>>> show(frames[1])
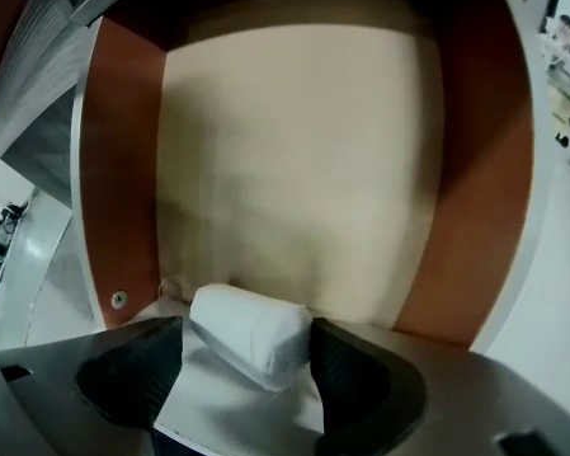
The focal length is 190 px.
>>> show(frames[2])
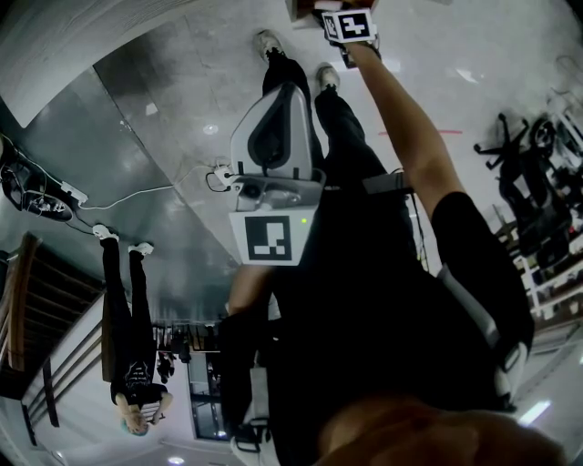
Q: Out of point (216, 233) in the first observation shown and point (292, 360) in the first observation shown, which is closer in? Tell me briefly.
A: Point (292, 360) in the first observation shown is closer to the camera.
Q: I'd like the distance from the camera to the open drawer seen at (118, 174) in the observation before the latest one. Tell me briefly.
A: Its depth is about 0.076 meters.
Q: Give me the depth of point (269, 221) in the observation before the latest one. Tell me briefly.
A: Looks like 0.102 meters.
